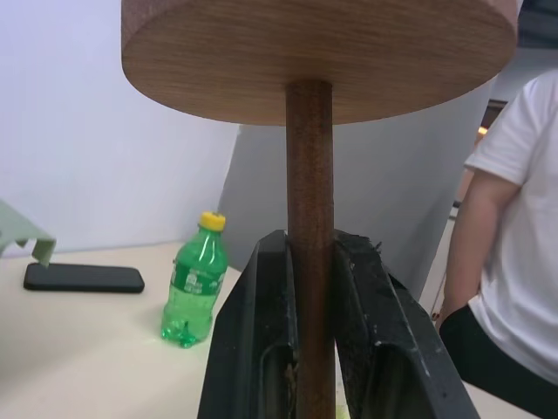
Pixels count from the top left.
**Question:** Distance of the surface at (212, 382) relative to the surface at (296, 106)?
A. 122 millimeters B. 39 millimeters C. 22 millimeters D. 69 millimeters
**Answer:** D. 69 millimeters

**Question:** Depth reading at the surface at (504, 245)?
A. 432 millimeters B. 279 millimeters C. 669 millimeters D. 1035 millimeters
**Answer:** C. 669 millimeters

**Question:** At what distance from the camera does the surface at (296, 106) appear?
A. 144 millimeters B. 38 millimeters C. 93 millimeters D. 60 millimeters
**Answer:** C. 93 millimeters

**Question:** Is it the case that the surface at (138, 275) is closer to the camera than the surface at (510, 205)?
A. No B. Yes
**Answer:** B. Yes

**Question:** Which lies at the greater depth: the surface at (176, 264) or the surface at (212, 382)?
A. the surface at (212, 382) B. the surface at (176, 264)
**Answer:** B. the surface at (176, 264)

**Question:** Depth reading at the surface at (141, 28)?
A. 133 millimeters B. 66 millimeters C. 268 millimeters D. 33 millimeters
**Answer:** B. 66 millimeters

